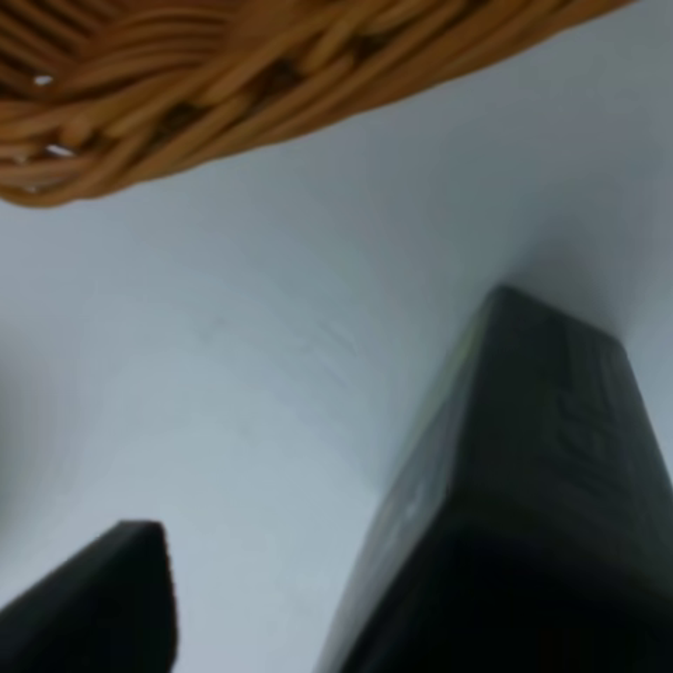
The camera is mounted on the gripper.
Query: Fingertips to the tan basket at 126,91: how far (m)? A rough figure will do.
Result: 0.08 m
